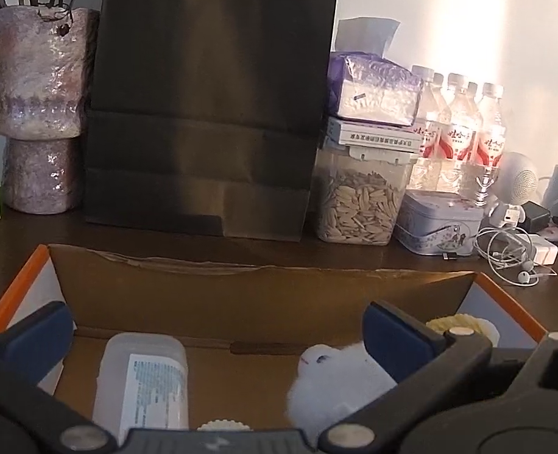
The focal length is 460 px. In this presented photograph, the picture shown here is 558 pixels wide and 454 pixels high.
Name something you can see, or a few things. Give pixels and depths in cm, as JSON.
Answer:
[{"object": "black paper bag", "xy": [209, 91], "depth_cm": 47.3}, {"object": "open cardboard box", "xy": [264, 298], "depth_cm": 31.5}, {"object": "tin", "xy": [438, 223], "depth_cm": 54.9}, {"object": "white plastic bottle", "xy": [142, 387], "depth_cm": 18.5}]

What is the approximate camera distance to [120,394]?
6.97 inches

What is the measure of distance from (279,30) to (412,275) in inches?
11.51

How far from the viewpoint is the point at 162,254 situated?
18.23 inches

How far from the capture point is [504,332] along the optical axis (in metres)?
0.30

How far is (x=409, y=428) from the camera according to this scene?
68 millimetres

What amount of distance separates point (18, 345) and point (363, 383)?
0.535 ft

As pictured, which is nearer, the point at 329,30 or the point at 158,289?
the point at 158,289

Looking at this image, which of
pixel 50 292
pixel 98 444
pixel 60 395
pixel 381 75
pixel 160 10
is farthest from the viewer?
pixel 381 75

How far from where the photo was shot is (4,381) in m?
0.07

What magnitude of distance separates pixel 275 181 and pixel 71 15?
0.952ft

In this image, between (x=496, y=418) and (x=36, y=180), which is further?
(x=36, y=180)

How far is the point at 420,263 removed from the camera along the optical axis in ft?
1.76

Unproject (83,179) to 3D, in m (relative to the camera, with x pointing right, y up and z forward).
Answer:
(-0.236, 0.057, 0.515)

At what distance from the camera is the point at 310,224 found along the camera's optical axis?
1.910ft

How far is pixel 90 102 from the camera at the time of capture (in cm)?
45.3

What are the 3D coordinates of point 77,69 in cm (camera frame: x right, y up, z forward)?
(-21.8, 17.2, 44.2)

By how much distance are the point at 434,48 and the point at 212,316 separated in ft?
1.68
